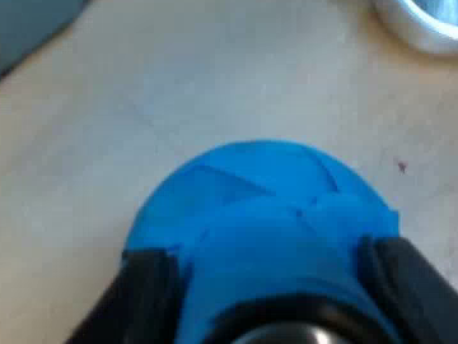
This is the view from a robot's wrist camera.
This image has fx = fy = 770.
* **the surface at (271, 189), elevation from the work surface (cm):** 15
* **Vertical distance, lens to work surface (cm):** 27
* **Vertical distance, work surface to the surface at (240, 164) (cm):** 14
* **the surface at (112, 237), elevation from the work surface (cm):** 0
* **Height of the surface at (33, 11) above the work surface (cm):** 3
